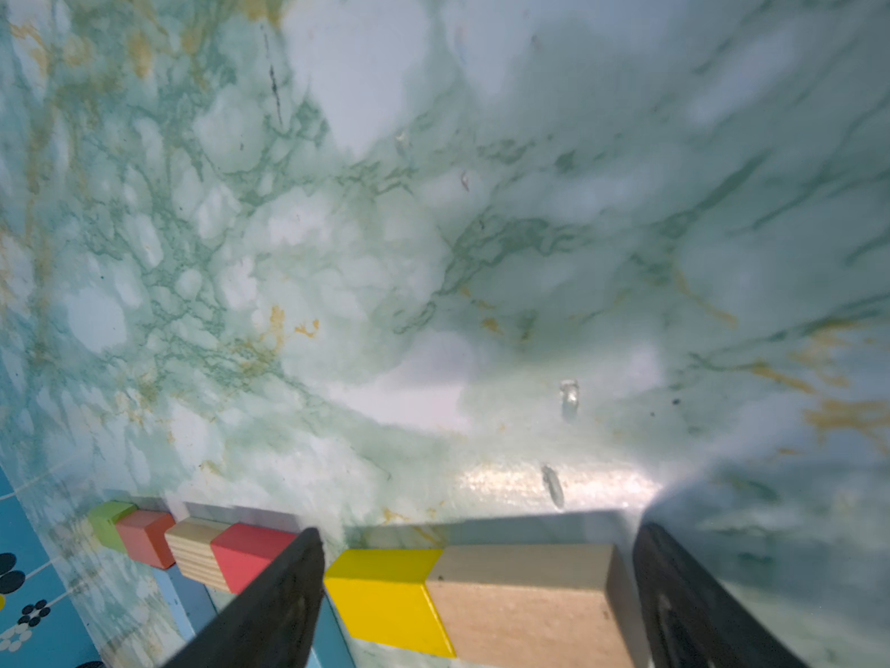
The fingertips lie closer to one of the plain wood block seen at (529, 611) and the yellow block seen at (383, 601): the plain wood block.
